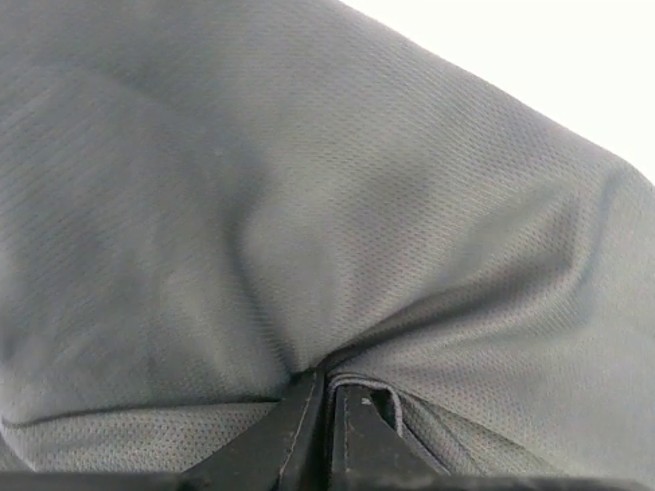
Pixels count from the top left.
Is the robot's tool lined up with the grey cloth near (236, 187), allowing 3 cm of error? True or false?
false
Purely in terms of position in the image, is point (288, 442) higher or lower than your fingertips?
lower
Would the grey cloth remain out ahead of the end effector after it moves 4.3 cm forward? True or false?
false
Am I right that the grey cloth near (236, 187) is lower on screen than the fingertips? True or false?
false
